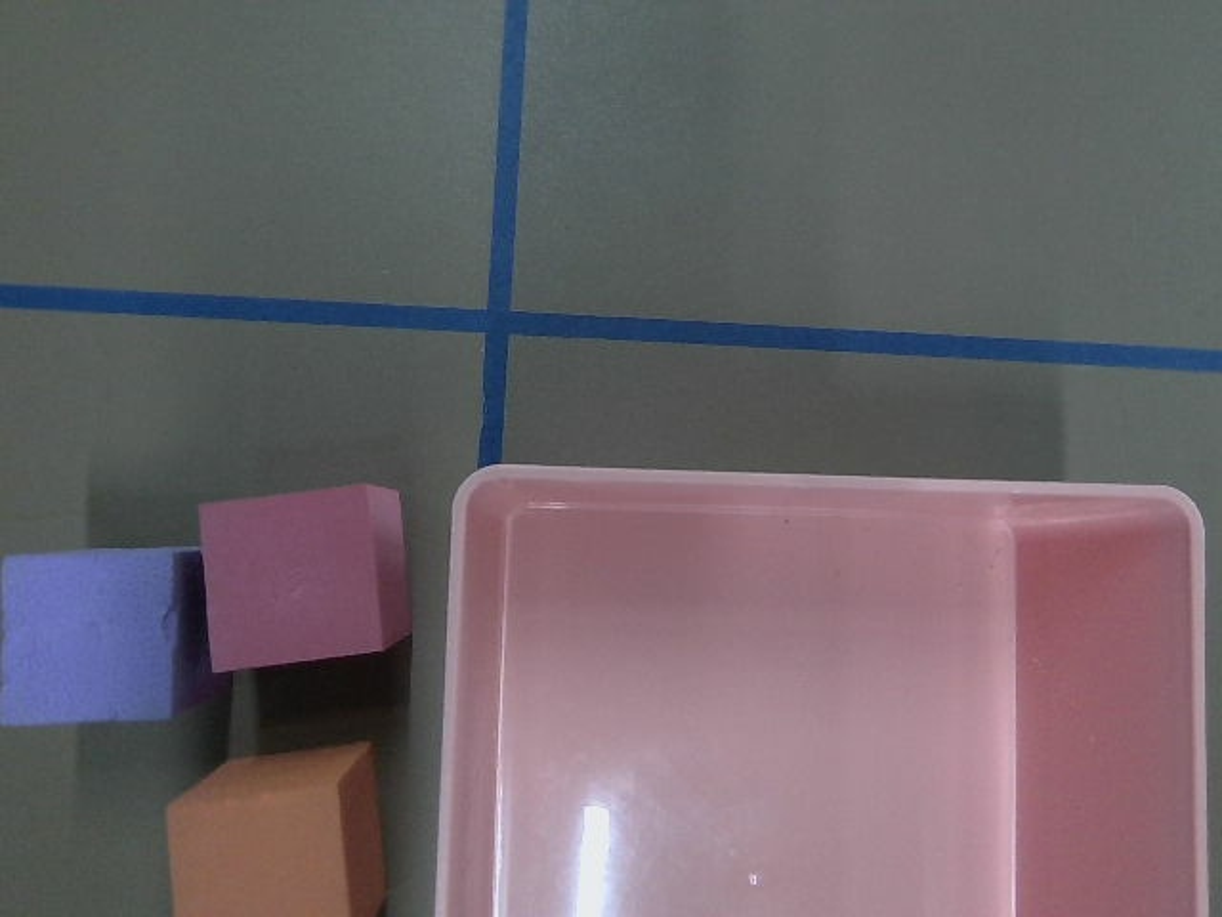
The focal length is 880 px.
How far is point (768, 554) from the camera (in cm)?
37.7
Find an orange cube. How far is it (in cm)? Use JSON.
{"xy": [277, 831], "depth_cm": 30.5}
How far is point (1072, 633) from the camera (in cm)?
34.7
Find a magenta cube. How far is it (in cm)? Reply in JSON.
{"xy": [302, 568], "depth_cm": 31.2}
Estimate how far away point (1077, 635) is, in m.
0.343
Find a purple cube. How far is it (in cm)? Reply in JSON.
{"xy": [104, 625], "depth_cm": 30.6}
